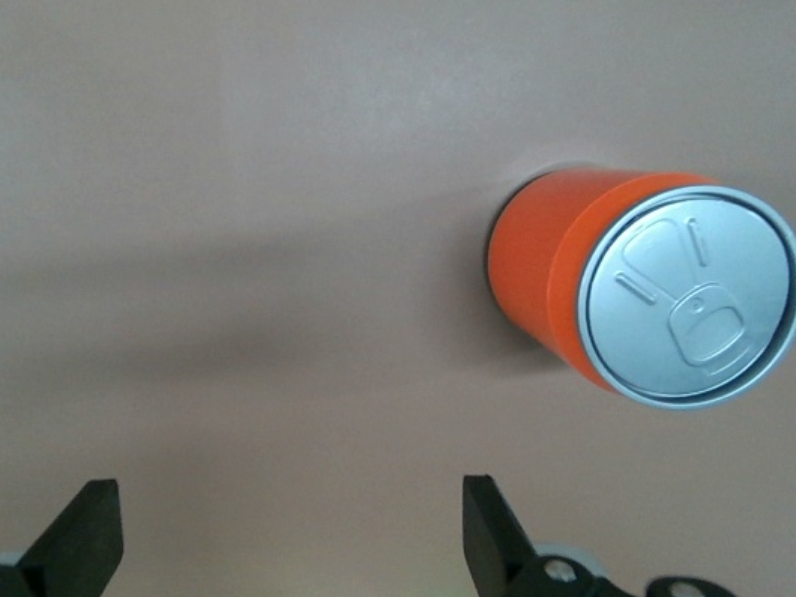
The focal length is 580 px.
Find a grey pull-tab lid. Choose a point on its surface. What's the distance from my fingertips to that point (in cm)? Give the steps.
Where the fingertips would meet: at (293, 484), depth ≈ 16.4 cm
Grey pull-tab lid: at (693, 284), depth ≈ 41.0 cm
Ahead = object depth - fingertip depth = 41.0 - 16.4 = 24.6 cm
Right of the fingertips ≈ 26.8 cm
Down from the fingertips ≈ -5.1 cm
Distance = √(ahead² + right² + down²) = √(24.6² + 26.8² + (-5.1)²) = 36.7 cm
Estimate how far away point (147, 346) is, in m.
0.625
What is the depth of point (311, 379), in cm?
63.4
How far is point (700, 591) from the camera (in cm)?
9.8
